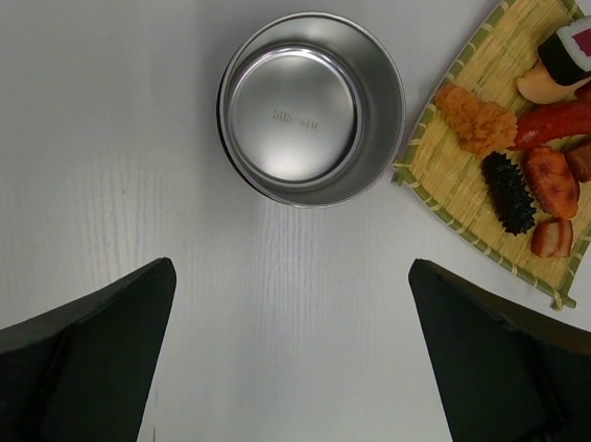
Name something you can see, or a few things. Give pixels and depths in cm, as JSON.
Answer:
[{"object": "sushi roll", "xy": [582, 48], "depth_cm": 30.7}]

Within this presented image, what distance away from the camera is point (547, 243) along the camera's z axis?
1.164 ft

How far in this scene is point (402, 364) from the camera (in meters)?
0.36

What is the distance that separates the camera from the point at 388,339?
14.04 inches

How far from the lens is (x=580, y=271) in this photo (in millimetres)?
390

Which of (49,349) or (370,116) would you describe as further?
(370,116)

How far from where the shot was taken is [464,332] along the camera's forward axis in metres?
0.10

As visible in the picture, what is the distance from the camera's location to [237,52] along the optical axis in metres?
0.23

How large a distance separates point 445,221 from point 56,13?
0.32 m

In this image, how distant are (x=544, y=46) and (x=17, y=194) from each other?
0.41 metres

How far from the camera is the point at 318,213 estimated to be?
323 millimetres

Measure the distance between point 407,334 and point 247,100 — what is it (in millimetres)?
240

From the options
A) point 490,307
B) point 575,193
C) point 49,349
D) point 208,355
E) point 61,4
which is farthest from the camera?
point 575,193

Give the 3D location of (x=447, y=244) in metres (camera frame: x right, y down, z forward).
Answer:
(0.132, 0.020, 0.353)

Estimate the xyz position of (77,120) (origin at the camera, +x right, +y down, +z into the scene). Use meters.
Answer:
(-0.148, -0.069, 0.275)

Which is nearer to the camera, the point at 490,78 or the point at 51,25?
the point at 51,25

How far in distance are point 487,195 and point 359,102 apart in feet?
0.47

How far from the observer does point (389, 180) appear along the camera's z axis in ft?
1.08
